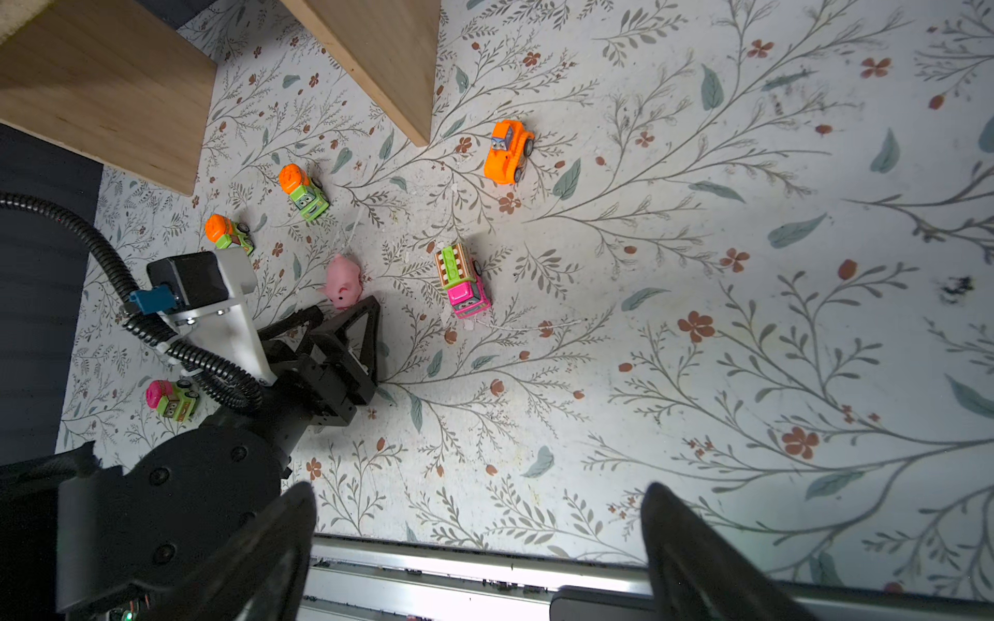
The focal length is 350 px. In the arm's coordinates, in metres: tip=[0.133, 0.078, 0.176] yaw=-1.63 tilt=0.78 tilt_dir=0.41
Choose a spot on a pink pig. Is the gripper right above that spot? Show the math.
Pink pig: at (343, 290)
Going straight down, the gripper lands at: (572, 428)
Gap right in the picture ≈ -0.201 m
Gap up in the picture ≈ 0.110 m
Picture right, in the arm's axes = (cos(yaw), sin(yaw)) = (cos(-1.63), sin(-1.63)) = (-0.059, -0.998)
Picture up, in the arm's axes = (-sin(yaw), cos(yaw)) = (0.998, -0.059)
Move = gap right · picture right + gap up · picture up = -0.201 · (-0.059, -0.998) + 0.110 · (0.998, -0.059) = (0.122, 0.194) m
Target = tip + move = (0.133, 0.078) + (0.122, 0.194) = (0.255, 0.272) m
Length of the move = √(0.122² + 0.194²) = 0.229 m
Lined up (within 0.02 m)? 0.229 ≥ 0.02, so no
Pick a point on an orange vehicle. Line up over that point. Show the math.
Orange vehicle: at (512, 141)
Going straight down, the gripper lands at: (572, 428)
Gap right in the picture ≈ -0.030 m
Gap up in the picture ≈ 0.205 m
Picture right, in the arm's axes = (cos(yaw), sin(yaw)) = (cos(-1.63), sin(-1.63)) = (-0.059, -0.998)
Picture up, in the arm's axes = (-sin(yaw), cos(yaw)) = (0.998, -0.059)
Move = gap right · picture right + gap up · picture up = -0.030 · (-0.059, -0.998) + 0.205 · (0.998, -0.059) = (0.206, 0.018) m
Target = tip + move = (0.133, 0.078) + (0.206, 0.018) = (0.339, 0.096) m
Length of the move = √(0.206² + 0.018²) = 0.207 m
Lined up already (within 0.02 m)? 0.207 ≥ 0.02, so no
